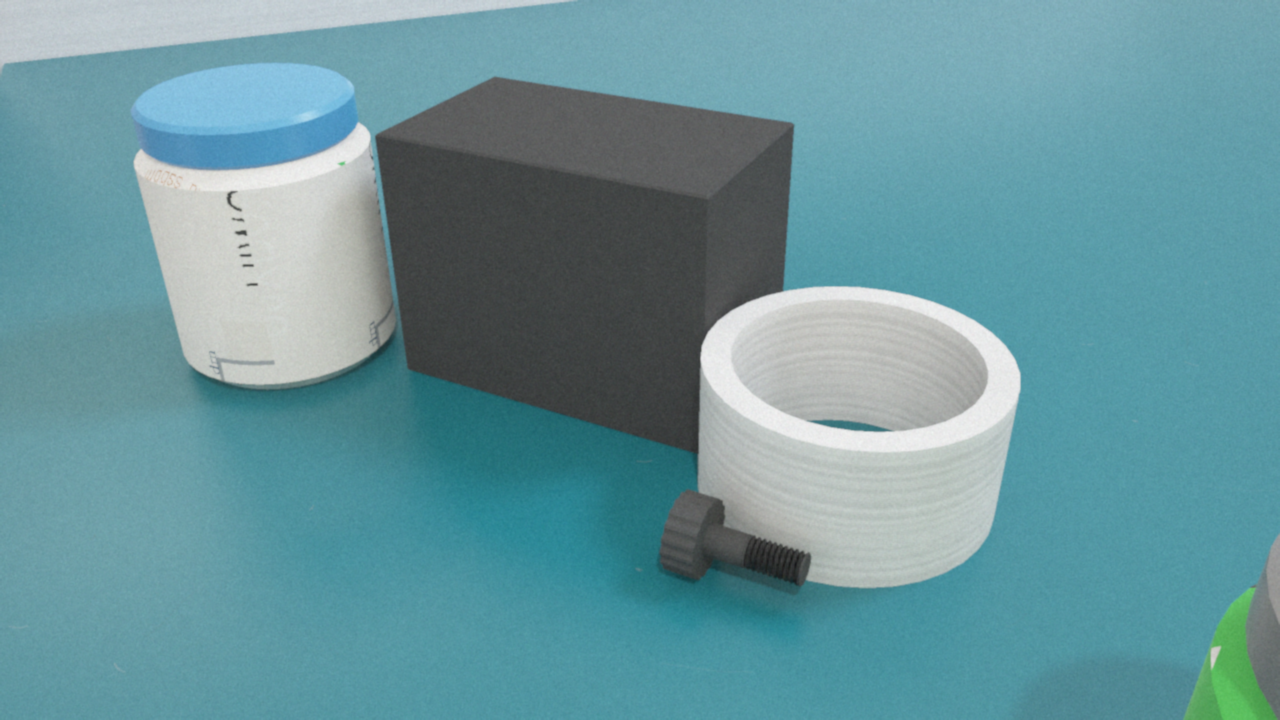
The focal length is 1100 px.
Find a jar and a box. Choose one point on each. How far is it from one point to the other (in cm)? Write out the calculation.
Jar: pixel (265, 222), depth ≈ 36.7 cm
Box: pixel (581, 245), depth ≈ 35.0 cm
Difference across the image ≈ 10.7 cm
Depth difference = 36.7 − 35.0 = 1.7 cm
Total distance = √(difference across the image² + depth difference²) = √(10.7² + 1.7²) = 10.8 cm
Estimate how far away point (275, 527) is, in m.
0.339
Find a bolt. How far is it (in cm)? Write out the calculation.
Location: (710, 541)
Edges: (664, 526), (808, 569)
Size in the image = √((808 − 664)² + (569 − 526)²) = 150 px
Real size ≈ 4.1 cm
Depth = focal length × real size ÷ size in the image = 1100 × 4.1 ÷ 150 = 30.1 cm
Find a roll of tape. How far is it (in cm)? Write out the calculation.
Location: (855, 478)
Edges: (699, 424), (1007, 450)
Size in the image = √((1007 − 699)² + (450 − 424)²) = 309 px
Real size ≈ 8.8 cm
Depth = focal length × real size ÷ size in the image = 1100 × 8.8 ÷ 309 = 31.3 cm
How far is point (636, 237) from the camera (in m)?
0.338
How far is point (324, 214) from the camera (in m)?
0.377
